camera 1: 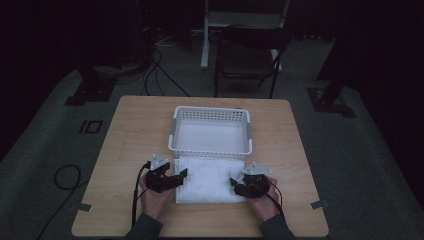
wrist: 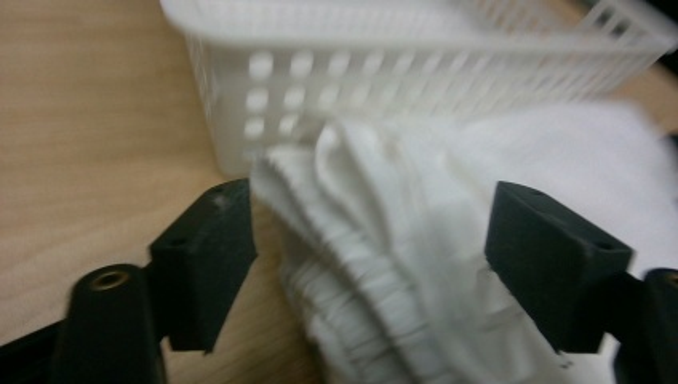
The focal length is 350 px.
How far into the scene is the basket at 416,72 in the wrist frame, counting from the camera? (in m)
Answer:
It's roughly 0.153 m from the lens.
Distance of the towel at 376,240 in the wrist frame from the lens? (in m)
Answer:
Looks like 0.111 m.
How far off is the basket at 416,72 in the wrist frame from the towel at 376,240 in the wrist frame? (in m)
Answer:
Straight line: 0.083 m.
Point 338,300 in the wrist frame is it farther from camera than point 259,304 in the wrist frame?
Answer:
no
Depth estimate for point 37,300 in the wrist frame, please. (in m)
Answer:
0.124 m or so.
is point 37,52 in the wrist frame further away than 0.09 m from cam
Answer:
yes
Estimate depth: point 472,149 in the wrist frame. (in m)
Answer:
The camera is 0.182 m from point 472,149 in the wrist frame.
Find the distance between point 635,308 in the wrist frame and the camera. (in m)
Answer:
It's about 0.062 m away.
